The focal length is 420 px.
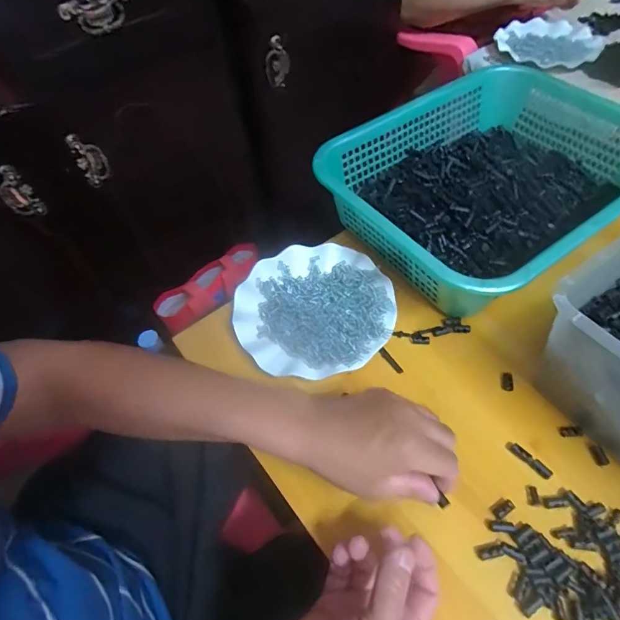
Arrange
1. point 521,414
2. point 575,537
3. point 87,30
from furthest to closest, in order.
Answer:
1. point 87,30
2. point 521,414
3. point 575,537

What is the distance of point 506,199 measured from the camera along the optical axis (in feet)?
1.677

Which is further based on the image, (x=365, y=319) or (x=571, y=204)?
(x=571, y=204)

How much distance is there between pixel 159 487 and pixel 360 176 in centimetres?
46.6

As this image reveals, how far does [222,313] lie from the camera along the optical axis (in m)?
0.505

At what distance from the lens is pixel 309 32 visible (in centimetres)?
72.8

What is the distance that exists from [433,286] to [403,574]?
11.05 inches

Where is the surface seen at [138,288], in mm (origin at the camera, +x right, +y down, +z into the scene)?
(-396, -50, 968)

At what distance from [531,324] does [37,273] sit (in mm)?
891

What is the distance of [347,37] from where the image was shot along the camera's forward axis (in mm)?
796

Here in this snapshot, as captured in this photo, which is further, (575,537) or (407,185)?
(407,185)

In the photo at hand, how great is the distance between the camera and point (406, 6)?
0.882 metres

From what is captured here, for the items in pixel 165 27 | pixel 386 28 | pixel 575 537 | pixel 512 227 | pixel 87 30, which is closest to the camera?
pixel 575 537

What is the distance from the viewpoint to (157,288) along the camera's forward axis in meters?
0.985

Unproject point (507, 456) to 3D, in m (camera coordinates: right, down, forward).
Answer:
(0.186, 0.139, 0.393)

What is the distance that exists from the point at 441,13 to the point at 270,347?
2.744ft

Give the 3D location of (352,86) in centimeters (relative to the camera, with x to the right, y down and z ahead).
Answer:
(8.7, -45.2, 84.8)

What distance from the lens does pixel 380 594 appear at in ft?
0.883

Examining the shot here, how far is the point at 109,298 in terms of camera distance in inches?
37.55

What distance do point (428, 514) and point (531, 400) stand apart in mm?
160

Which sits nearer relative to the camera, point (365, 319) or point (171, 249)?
point (365, 319)

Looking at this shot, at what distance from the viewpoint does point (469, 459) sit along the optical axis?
0.393 metres

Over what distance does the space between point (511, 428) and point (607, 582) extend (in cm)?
13.3
